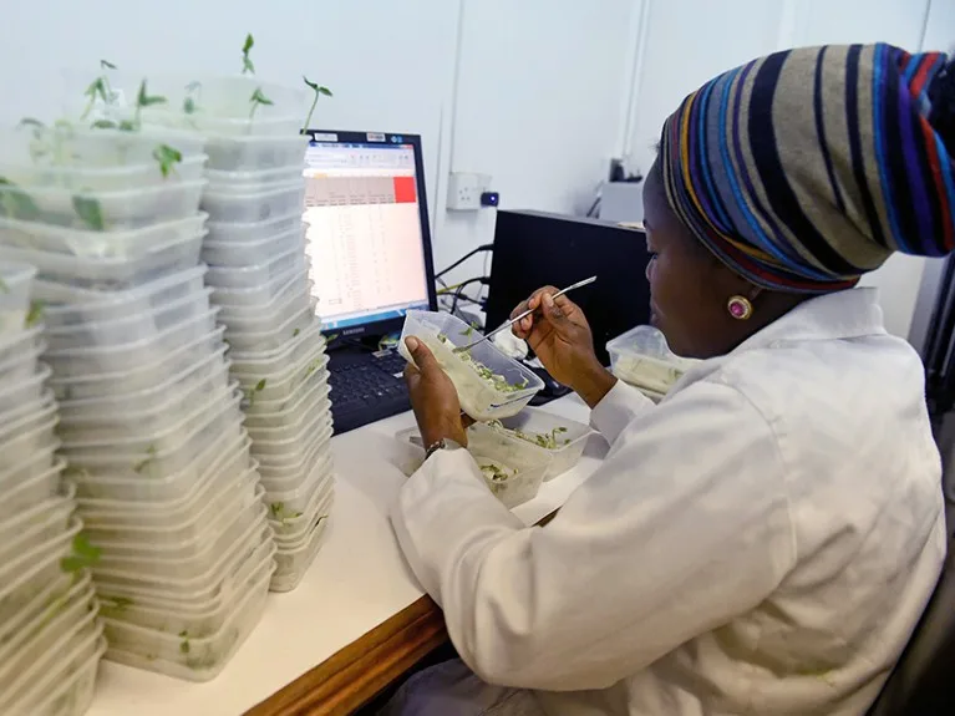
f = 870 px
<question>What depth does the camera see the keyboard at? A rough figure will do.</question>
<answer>approx. 114 cm</answer>
